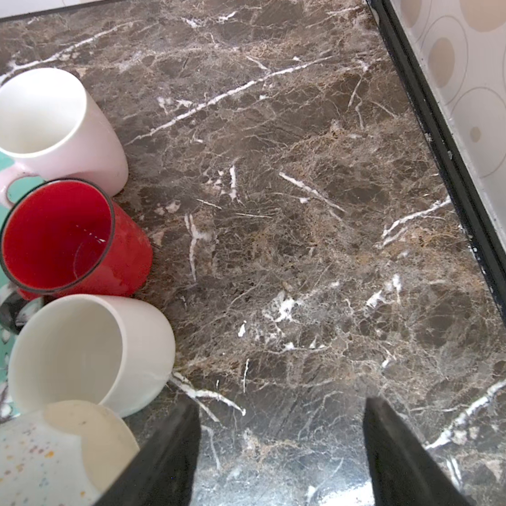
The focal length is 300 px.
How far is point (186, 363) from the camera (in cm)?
28.6
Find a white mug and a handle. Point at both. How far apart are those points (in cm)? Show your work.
White mug: pixel (50, 129), depth: about 28.2 cm
Handle: pixel (11, 174), depth: about 24.4 cm
Difference across the image: about 4.8 cm
Depth difference = 28.2 - 24.4 = 3.8 cm
Distance = sqrt(difference across the image^2 + depth difference^2) = sqrt(4.8^2 + 3.8^2) = 6.1 cm
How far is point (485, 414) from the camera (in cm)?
27.4
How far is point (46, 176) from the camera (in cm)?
25.6
